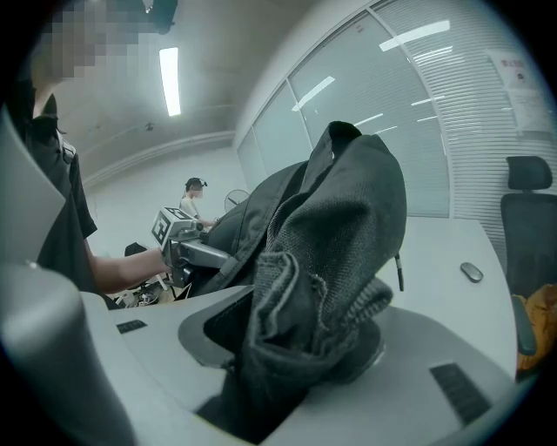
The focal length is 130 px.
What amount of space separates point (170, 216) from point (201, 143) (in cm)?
328.6

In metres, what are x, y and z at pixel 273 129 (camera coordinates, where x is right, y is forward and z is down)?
(-0.076, 1.631, -1.298)

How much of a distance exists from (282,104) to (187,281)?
6.375ft

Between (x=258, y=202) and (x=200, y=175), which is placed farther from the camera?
(x=200, y=175)

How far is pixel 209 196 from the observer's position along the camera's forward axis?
286.2cm

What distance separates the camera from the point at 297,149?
1438mm

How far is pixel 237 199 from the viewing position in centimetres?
287.6

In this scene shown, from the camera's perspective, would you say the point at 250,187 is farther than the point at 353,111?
Yes

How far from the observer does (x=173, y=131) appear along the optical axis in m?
2.118

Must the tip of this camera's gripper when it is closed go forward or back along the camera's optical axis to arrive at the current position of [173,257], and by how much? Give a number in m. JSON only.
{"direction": "forward", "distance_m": 0.108}

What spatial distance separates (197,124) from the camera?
2.346 meters

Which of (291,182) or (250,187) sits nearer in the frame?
(291,182)

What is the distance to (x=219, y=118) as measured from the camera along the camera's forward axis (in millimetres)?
2523

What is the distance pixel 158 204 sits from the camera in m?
2.380

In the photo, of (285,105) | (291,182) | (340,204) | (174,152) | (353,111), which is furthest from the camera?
(174,152)

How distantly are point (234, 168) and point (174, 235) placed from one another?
10.726 feet

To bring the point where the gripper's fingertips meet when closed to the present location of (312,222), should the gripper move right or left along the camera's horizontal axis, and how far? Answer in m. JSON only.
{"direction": "right", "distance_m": 0.030}

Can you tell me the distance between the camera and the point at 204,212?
2824 mm

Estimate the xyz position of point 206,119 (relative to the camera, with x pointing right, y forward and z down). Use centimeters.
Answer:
(-170.0, 240.7, -239.5)

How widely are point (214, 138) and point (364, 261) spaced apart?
3.481 m

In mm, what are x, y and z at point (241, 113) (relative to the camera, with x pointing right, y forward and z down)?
(-746, 2133, -2145)

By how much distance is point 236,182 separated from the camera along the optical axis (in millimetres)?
3095

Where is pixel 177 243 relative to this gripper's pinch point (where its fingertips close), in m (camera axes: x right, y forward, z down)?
(-0.187, 0.106, -0.012)

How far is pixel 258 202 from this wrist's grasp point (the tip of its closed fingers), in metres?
0.116

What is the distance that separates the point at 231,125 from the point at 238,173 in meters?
1.195

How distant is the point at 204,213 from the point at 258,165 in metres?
1.683

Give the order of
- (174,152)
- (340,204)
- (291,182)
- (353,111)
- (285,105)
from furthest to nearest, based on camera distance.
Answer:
1. (174,152)
2. (285,105)
3. (353,111)
4. (291,182)
5. (340,204)
